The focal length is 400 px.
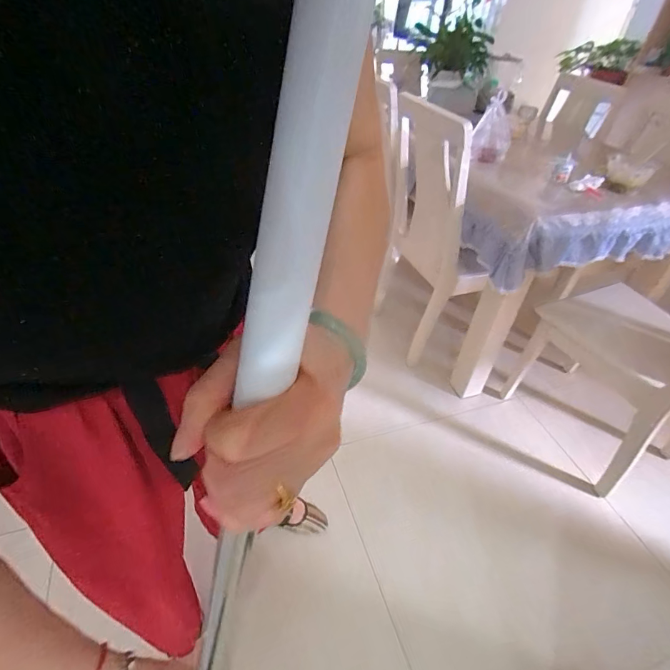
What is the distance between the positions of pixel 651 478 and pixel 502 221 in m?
1.137

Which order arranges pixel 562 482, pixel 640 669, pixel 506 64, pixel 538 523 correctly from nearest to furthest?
1. pixel 640 669
2. pixel 538 523
3. pixel 562 482
4. pixel 506 64

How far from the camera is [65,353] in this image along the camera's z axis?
0.333m

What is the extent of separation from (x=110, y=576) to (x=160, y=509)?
0.450 feet

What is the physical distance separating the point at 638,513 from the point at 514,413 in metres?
0.549

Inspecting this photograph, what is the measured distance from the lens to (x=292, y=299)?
172 mm

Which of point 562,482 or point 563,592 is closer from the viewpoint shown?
point 563,592

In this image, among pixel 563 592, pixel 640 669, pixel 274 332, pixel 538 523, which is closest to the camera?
pixel 274 332

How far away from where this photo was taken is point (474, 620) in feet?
3.397

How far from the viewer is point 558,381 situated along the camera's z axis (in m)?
1.726

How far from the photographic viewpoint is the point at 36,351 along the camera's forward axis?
1.041 feet

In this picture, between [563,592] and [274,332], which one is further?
[563,592]

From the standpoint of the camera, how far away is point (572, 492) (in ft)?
4.175

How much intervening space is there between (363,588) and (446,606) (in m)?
0.222

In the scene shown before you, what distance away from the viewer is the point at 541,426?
151.4cm

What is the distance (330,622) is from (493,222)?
3.888 ft

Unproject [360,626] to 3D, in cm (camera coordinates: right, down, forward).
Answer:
(6.4, 74.2, 101.2)

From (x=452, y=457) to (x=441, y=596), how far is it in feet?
1.357

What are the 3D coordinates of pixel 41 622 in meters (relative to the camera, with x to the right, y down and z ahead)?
(-0.204, 0.200, 0.277)

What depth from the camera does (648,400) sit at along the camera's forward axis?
1.071m

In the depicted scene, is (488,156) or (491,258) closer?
(491,258)

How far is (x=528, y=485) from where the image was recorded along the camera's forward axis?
4.193 ft

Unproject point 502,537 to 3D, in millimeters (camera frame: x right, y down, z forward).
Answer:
(494, 597, 1174)
